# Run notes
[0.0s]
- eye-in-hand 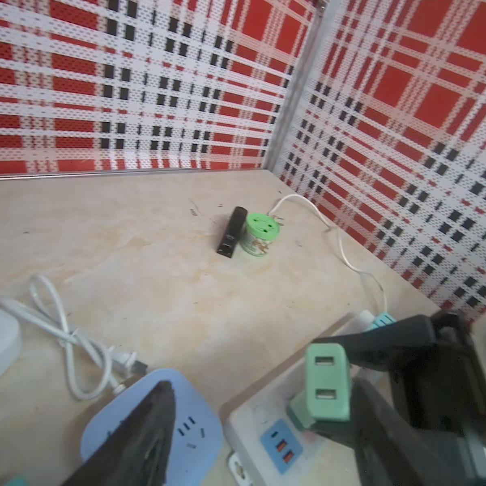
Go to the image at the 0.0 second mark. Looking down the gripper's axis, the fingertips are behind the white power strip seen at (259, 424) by 10.5 cm.
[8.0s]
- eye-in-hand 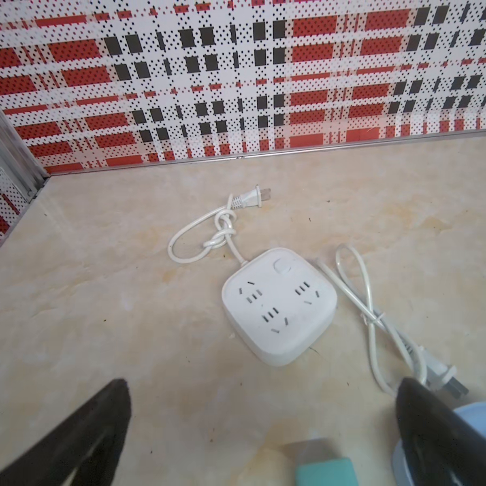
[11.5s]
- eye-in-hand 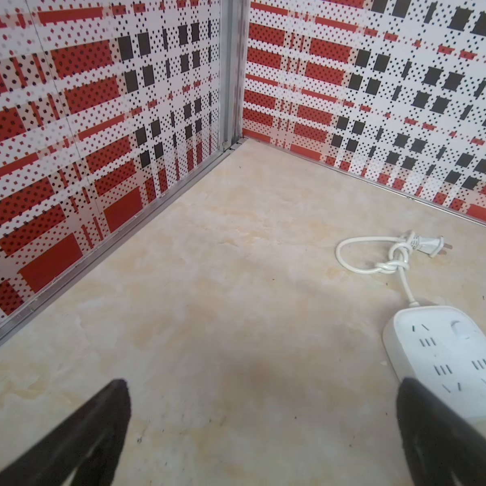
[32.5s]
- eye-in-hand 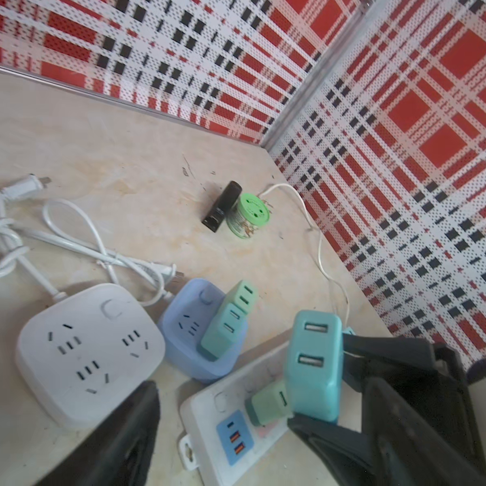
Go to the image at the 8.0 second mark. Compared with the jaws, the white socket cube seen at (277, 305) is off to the right.
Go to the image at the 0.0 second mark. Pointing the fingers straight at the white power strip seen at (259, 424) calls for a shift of 0.1 cm to the left and 18.7 cm down.
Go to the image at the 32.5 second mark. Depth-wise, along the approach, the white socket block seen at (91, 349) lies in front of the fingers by 11.2 cm.
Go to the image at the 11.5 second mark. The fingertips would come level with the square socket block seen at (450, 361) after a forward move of 11.8 cm.
